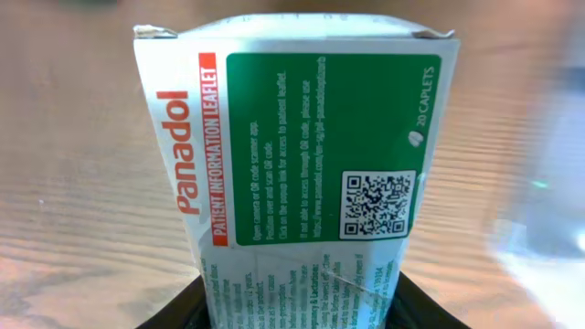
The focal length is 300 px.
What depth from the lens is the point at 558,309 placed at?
0.219m

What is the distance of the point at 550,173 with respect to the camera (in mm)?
184

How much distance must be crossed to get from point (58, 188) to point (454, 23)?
25.0 cm

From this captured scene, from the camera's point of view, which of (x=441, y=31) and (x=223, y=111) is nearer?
(x=223, y=111)

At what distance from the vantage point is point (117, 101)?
0.167 m

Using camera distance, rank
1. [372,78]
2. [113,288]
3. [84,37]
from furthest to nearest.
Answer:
[113,288], [84,37], [372,78]

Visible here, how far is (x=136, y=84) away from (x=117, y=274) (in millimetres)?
132

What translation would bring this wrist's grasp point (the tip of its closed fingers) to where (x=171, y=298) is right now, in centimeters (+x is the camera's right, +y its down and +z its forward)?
(-8.7, 6.2, 11.6)

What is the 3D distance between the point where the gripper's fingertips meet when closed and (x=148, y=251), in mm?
143

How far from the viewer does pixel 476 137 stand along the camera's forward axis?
6.93 inches

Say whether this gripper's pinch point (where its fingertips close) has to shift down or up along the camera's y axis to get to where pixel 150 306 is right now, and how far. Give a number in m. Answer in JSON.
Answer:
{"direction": "down", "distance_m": 0.069}

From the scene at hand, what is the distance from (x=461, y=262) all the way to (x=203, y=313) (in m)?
0.198

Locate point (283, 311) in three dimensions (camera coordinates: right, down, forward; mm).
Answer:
(-2, 32, 64)

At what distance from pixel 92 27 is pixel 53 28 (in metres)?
0.021

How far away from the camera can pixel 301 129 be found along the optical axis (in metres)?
0.050

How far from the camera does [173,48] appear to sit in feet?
0.147

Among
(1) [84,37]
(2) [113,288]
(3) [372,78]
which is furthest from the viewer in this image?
(2) [113,288]

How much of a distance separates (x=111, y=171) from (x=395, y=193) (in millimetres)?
180

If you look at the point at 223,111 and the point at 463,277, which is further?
the point at 463,277

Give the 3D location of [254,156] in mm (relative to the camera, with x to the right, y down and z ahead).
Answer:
(-7, -2, 51)

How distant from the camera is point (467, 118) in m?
0.172

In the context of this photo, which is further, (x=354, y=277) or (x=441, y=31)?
(x=441, y=31)

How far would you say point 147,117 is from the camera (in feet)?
0.557

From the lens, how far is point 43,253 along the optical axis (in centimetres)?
19.8

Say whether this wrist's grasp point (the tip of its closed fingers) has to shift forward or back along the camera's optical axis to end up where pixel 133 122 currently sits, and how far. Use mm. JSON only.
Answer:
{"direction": "forward", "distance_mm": 75}

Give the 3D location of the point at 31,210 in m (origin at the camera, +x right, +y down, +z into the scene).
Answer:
(-0.167, 0.029, 0.187)

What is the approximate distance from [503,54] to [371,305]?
0.165 metres
